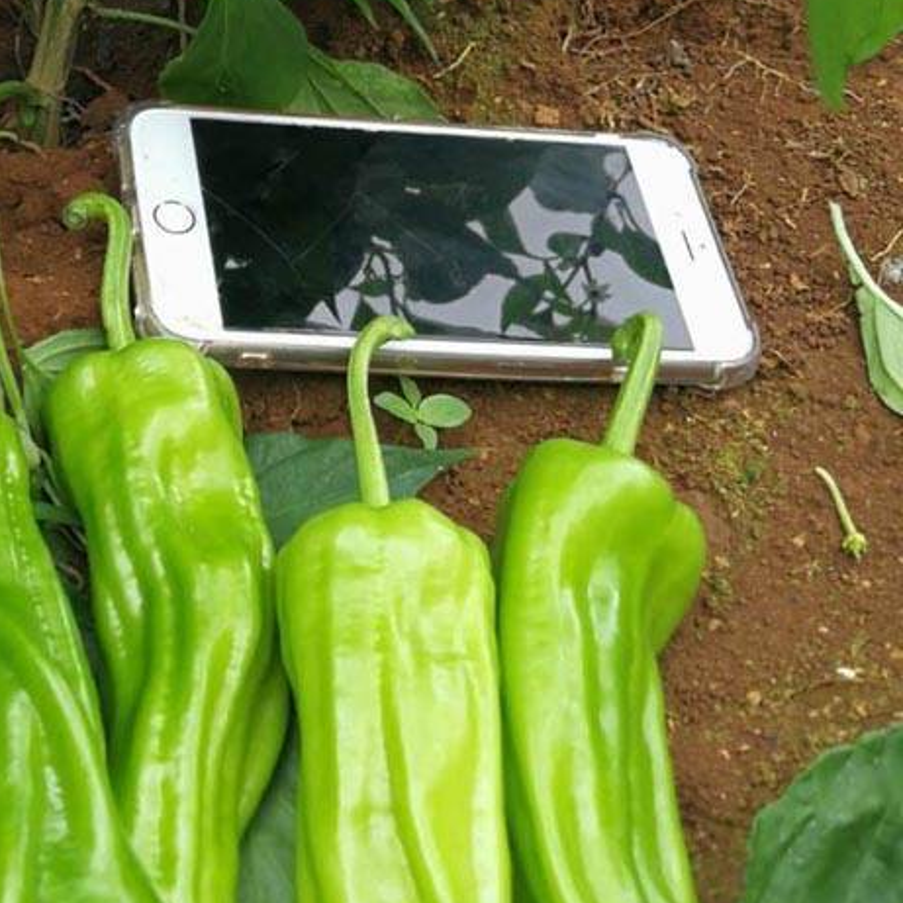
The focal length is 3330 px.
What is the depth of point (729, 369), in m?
0.792
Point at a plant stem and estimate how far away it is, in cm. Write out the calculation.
Position in the image: (363, 408)
Opposite edges: (367, 506), (377, 318)
Apparent size = sqrt((377 - 367)**2 + (506 - 318)**2) = 188 px
Real size ~ 4.0 cm
Depth = focal length * real size / apparent size = 3330 * 4.0 / 188 = 70.9 cm
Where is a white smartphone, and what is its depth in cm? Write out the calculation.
Position in the image: (424, 245)
Opposite edges: (136, 216), (735, 286)
Apparent size = sqrt((735 - 136)**2 + (286 - 216)**2) = 603 px
Real size ~ 14.7 cm
Depth = focal length * real size / apparent size = 3330 * 14.7 / 603 = 81.2 cm
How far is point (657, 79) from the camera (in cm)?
87.7
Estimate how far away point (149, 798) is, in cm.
66.3
